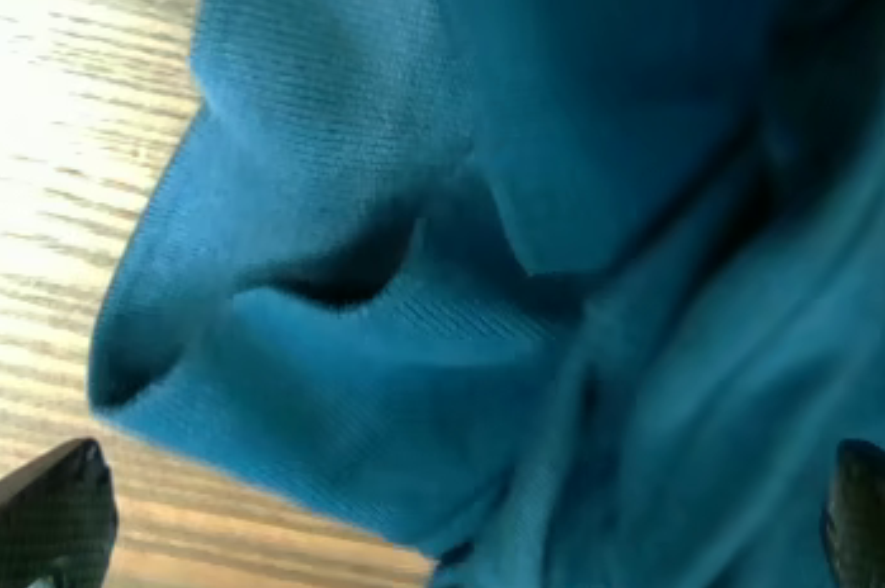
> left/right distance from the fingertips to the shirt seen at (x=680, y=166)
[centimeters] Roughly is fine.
It comes to 4 cm right.
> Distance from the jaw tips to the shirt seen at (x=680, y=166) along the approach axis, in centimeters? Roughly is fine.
About 7 cm.
